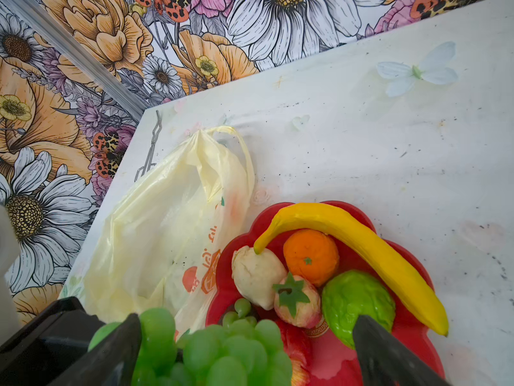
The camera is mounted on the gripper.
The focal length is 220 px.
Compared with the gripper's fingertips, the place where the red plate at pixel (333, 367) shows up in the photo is lower.
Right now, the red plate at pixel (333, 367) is 22.1 cm from the gripper tips.
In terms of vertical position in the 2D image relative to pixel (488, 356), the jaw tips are further up.
